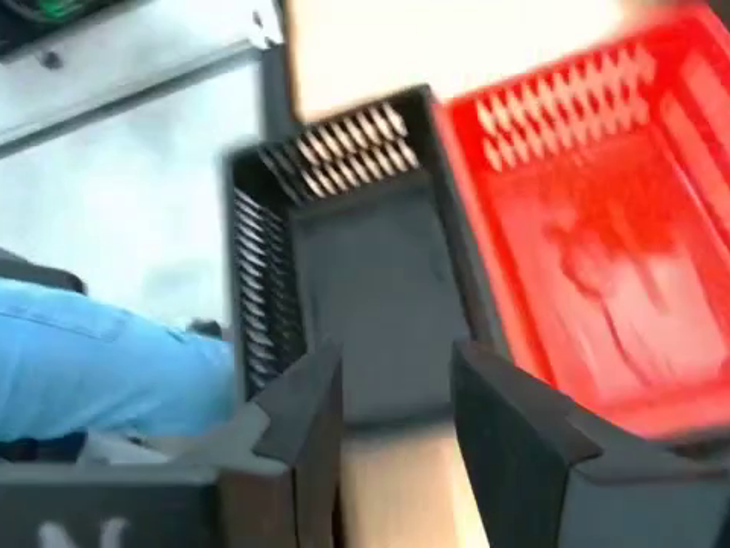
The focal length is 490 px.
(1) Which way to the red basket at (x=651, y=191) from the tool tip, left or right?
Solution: right
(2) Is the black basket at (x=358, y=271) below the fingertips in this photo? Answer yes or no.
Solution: no
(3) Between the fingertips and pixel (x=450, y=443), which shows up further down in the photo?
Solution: pixel (x=450, y=443)
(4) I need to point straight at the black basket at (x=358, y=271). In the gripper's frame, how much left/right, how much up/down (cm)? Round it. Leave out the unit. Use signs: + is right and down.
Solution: -1, 4
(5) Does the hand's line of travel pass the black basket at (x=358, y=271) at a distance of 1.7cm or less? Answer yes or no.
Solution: no
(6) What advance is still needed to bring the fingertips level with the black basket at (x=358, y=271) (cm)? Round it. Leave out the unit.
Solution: 15
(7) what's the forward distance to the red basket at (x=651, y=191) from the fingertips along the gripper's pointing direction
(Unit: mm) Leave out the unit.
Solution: 139
